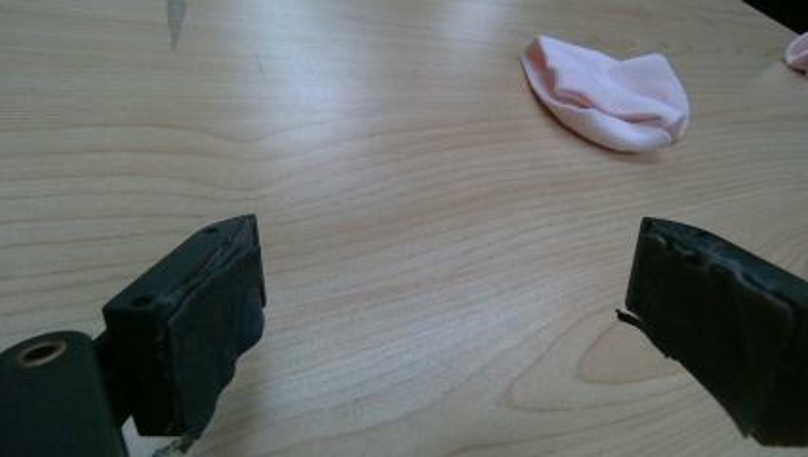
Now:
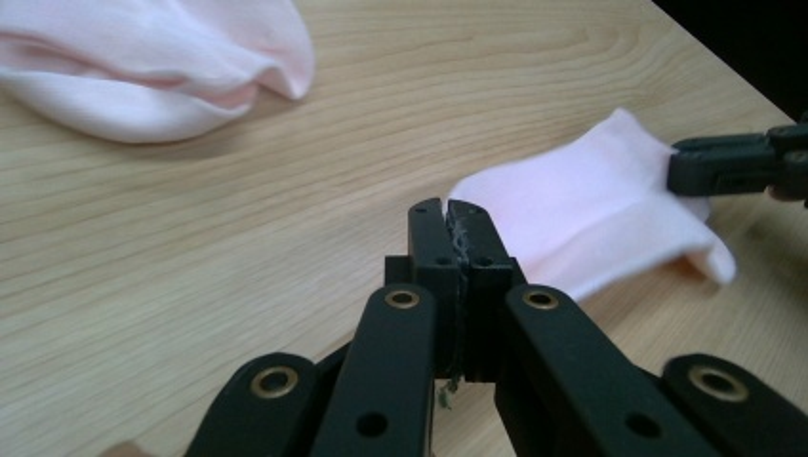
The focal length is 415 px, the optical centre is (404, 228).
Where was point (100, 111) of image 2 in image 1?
[614, 131]
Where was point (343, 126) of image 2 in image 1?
[704, 157]
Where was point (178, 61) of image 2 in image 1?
[643, 109]
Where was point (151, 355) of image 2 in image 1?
hidden
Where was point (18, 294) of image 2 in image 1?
[611, 213]
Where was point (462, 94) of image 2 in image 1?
[763, 146]
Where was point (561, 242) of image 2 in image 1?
out of view
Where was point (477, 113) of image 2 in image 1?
[780, 159]
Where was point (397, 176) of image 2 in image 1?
[749, 191]
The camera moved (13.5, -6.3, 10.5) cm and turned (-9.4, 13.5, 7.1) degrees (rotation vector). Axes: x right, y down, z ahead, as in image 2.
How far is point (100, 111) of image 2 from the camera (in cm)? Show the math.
Match in image 1: (614, 131)
Lens distortion: small
Corrected for the turn = (614, 131) rotated by (9.4, -13.5, -7.1) degrees = (494, 48)
Disparity in x = 494 - 100 = 394 px
Pixels from centre = 494 - 404 = 90 px
Depth = (focal length × move right - pixels from centre × move ahead) / disparity = (415 × 13.5 - 90 × 10.5) / 394 = (5602.5 - 945) / 394 = 4657.5 / 394 = 11.8 cm
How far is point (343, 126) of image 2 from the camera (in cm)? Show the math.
Match in image 1: (704, 157)
Lens distortion: small
Corrected for the turn = (704, 157) rotated by (9.4, -13.5, -7.1) degrees = (571, 69)
Disparity in x = 571 - 343 = 228 px
Pixels from centre = 571 - 404 = 167 px
Depth = (focal length × move right - pixels from centre × move ahead) / disparity = (415 × 13.5 - 167 × 10.5) / 228 = (5602.5 - 1753.5) / 228 = 3849 / 228 = 16.9 cm
